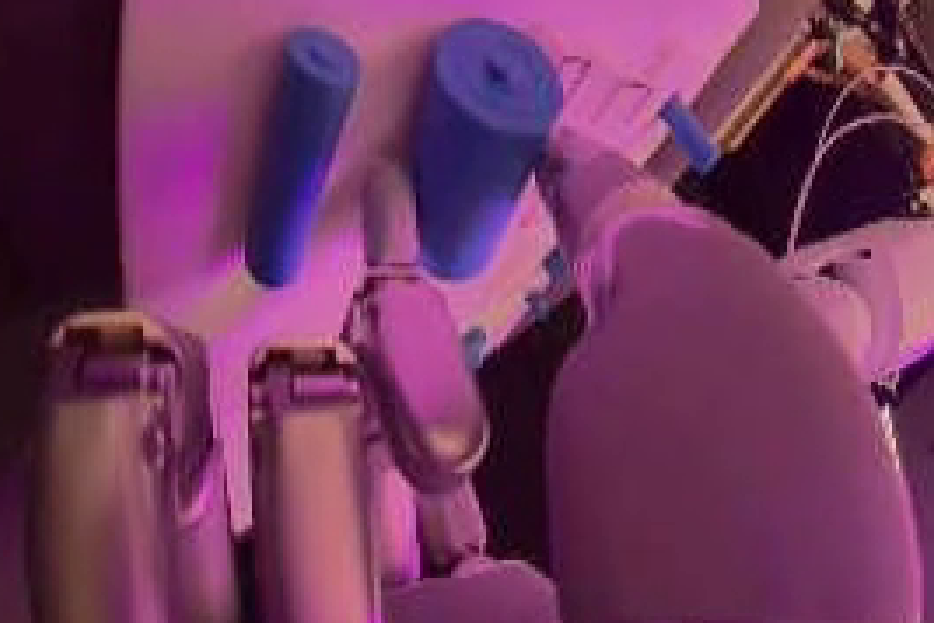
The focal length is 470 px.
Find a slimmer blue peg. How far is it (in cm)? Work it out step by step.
Position in the image: (295, 148)
Edge pixels: (271, 289), (327, 33)
Apparent size = √((327 - 271)² + (289 - 33)²) = 262 px
Real size ≈ 4.9 cm
Distance from the camera = focal length × real size / apparent size = 470 × 4.9 / 262 = 8.8 cm
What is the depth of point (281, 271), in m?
0.101
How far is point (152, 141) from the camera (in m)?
0.071
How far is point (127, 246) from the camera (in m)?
0.080
